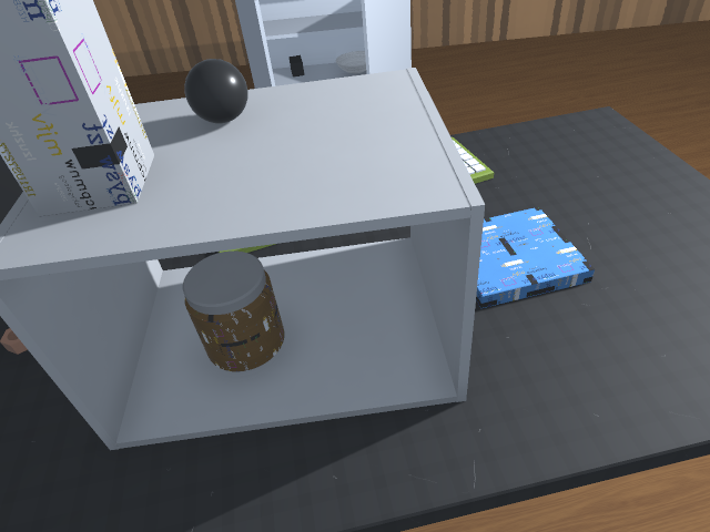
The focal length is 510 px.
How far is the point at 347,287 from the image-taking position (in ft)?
2.10

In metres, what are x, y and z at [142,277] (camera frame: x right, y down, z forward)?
(-0.259, 0.014, 0.626)

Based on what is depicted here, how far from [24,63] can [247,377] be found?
0.35m

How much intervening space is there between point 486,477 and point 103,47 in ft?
1.54

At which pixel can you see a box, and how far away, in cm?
(526, 258), 63.2 cm

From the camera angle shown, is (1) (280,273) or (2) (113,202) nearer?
(2) (113,202)

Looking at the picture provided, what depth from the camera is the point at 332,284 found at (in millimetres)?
647

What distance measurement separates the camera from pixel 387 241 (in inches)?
27.59

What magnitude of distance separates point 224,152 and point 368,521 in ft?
1.12

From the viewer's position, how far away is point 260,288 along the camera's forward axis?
1.672 ft

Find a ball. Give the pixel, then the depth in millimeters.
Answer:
[215,91], 449 millimeters

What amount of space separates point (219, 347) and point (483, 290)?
303 millimetres

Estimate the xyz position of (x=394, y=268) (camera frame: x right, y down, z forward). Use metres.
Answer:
(0.051, 0.004, 0.658)

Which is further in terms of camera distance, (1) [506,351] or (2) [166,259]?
(2) [166,259]

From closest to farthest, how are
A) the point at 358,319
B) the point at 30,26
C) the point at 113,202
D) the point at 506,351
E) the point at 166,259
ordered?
the point at 30,26, the point at 113,202, the point at 506,351, the point at 358,319, the point at 166,259

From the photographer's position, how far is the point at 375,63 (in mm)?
1953

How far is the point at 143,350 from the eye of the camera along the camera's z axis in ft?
1.95

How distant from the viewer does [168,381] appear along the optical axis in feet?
1.83

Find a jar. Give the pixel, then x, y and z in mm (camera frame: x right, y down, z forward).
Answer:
(234,310), at (-117, 44, 497)

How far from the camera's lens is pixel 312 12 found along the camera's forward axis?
2.26 meters
